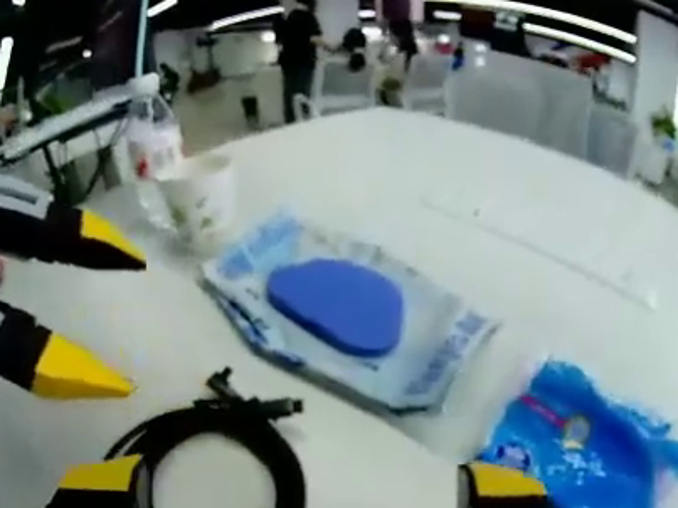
Between pixel (476, 189) and pixel (407, 162), which is further from where the shot was taken?
Pixel (407, 162) is deeper.

Given pixel (513, 293) and pixel (428, 103), return the one closer to the camera.
That would be pixel (513, 293).

Measure how far pixel (428, 103) and pixel (456, 387) are from each other. Give it in m. Round it.
That's roughly 2.86 m.

